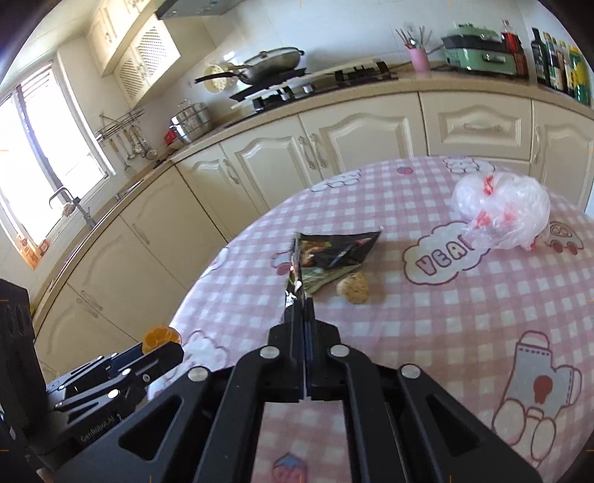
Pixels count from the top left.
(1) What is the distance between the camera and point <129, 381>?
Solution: 8.7 cm
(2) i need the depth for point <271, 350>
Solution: 8.0 cm
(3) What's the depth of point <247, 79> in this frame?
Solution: 81.5 cm
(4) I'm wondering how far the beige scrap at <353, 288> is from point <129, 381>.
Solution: 17.3 cm
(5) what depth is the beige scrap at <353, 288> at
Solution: 17.7 cm
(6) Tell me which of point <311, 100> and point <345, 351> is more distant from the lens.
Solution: point <311, 100>
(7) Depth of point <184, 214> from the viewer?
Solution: 120.1 cm
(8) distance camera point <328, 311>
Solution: 18.6 cm
